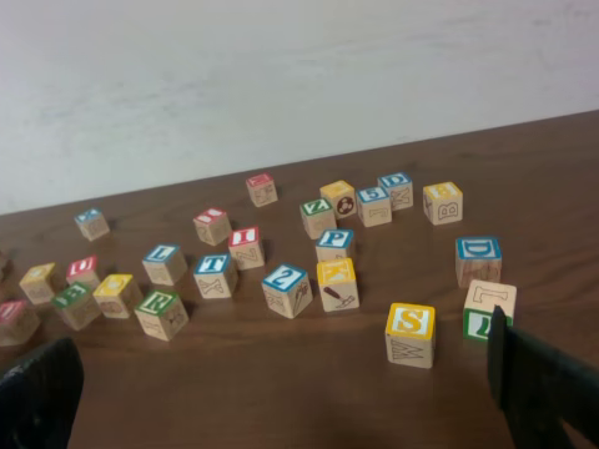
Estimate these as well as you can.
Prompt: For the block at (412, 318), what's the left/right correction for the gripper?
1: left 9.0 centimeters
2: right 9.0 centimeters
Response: 2

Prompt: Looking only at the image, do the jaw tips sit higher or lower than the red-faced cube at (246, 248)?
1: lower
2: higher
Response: 1

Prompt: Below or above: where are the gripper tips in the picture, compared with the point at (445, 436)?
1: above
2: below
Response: 1

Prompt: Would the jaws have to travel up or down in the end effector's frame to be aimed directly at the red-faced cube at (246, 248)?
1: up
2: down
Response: 2

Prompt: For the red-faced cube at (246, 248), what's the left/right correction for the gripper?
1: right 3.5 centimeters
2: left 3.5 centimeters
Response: 2

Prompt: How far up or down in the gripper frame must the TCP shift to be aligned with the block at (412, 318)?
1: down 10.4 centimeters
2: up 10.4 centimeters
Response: 1

